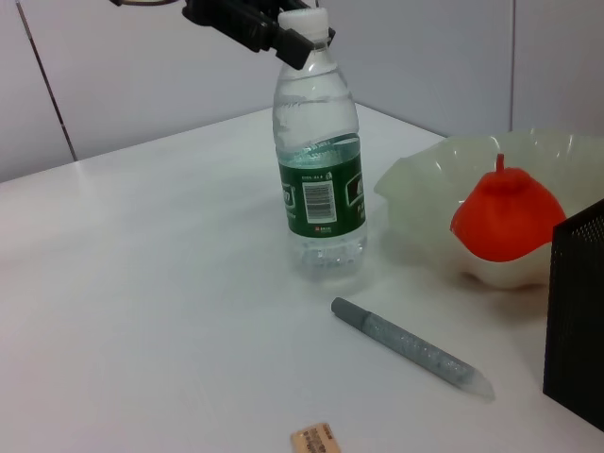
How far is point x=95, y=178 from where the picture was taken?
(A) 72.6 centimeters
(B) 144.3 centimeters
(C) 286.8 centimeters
(A) 72.6 centimeters
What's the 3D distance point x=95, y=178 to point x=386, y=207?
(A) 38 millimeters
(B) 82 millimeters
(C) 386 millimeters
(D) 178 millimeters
(C) 386 millimeters
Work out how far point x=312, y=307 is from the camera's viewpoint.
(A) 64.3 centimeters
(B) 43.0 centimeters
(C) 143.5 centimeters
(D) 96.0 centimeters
(B) 43.0 centimeters
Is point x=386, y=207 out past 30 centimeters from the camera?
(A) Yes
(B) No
(A) Yes
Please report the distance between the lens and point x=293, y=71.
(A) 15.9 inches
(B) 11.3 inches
(A) 15.9 inches
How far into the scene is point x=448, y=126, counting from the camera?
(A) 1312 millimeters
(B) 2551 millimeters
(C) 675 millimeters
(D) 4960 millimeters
(C) 675 millimeters
